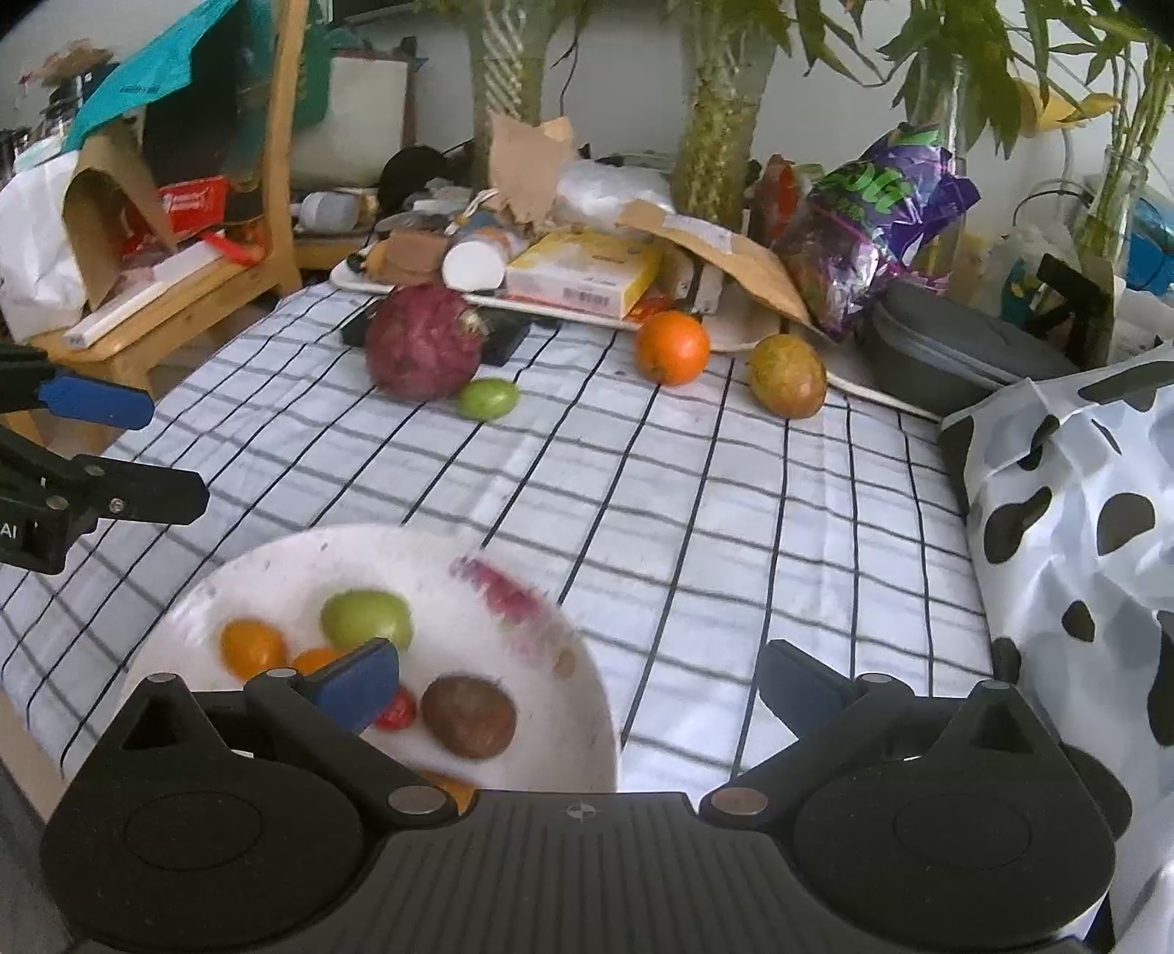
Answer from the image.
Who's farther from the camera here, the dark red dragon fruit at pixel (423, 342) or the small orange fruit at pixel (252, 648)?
The dark red dragon fruit, it's more distant.
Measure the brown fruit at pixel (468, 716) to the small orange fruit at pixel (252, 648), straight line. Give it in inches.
~4in
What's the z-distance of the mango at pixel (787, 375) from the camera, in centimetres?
Its depth is about 33cm.
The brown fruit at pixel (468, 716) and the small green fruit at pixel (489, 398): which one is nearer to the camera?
Pretty sure it's the brown fruit.
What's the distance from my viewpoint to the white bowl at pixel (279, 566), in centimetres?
Roughly 22cm from the viewpoint.
